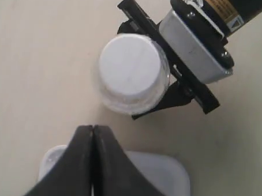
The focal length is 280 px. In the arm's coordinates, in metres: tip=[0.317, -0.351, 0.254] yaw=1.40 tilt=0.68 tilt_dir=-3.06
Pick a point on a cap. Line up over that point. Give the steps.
Cap: pixel (131, 70)
Where the gripper would land: (136, 153)
Offset right in the image ≈ 0.013 m
Offset up in the image ≈ 0.051 m
Image right, in the arm's axes = (cos(yaw), sin(yaw)) = (cos(1.40), sin(1.40)) = (0.170, 0.985)
Image up, in the arm's axes = (-sin(yaw), cos(yaw)) = (-0.985, 0.170)
Move = offset right × image right + offset up × image up = 0.013 × (0.170, 0.985) + 0.051 × (-0.985, 0.170) = (-0.048, 0.021) m
New position = tip + move = (0.317, -0.351) + (-0.048, 0.021) = (0.269, -0.330) m
Length of the move = √((-0.048)² + 0.021²) = 0.052 m
Lined up already (within 0.02 m)? 0.052 ≥ 0.02, so no
